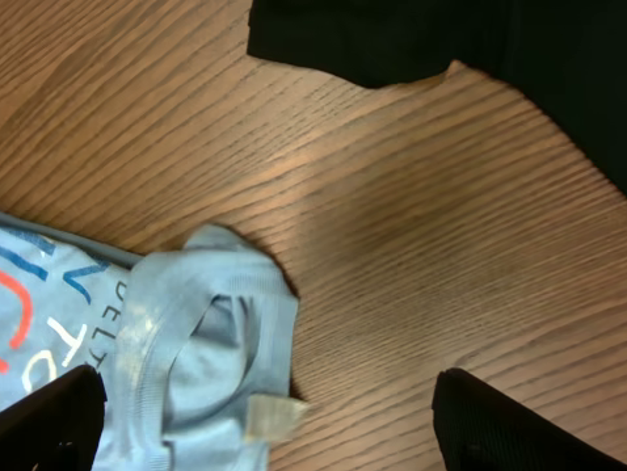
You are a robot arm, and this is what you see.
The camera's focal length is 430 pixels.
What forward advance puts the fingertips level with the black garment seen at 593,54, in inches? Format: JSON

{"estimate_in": 6.4}

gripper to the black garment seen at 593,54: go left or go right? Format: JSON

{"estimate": "right"}

